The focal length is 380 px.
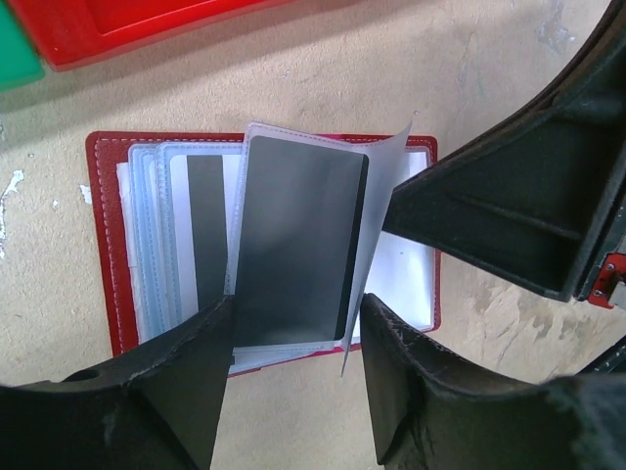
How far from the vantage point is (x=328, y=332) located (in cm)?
17.6

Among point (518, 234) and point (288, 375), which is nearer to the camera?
point (518, 234)

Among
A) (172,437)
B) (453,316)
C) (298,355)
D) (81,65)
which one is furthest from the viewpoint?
(453,316)

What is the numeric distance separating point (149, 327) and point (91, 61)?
0.093 metres

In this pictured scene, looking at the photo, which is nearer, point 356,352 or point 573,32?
point 356,352

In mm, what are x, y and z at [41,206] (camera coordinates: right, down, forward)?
(-96, -11, 130)

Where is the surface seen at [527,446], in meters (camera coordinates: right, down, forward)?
(0.023, 0.022, 0.040)

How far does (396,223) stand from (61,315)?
13.6 centimetres

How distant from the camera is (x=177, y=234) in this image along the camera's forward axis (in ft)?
0.455

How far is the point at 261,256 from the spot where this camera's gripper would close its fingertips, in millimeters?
24

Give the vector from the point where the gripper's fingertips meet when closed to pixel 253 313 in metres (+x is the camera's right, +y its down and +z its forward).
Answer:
(-0.018, 0.006, 0.009)

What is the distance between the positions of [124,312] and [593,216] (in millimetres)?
166

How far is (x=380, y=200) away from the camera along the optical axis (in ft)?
0.545

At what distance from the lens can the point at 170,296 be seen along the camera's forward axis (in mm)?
142

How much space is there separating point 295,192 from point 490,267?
8.1 cm

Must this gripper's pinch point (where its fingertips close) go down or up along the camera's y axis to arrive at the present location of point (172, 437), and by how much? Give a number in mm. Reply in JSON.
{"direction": "down", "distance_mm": 17}

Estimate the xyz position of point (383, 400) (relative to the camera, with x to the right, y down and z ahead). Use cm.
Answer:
(1.7, 4.2, 9.9)

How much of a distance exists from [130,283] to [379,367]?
0.099 metres

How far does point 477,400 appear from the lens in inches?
1.75

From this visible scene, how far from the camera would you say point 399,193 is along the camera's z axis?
16.1 cm

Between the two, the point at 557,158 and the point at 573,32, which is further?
the point at 573,32

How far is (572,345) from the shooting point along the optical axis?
0.286 meters

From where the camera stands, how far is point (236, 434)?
0.574 ft

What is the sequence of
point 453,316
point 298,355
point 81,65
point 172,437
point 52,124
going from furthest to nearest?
point 453,316 > point 298,355 > point 52,124 > point 81,65 > point 172,437

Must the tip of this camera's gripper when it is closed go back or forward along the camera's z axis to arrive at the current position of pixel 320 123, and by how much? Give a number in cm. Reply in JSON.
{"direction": "forward", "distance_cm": 2.4}

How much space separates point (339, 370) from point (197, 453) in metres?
0.109

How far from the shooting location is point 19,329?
0.435 ft
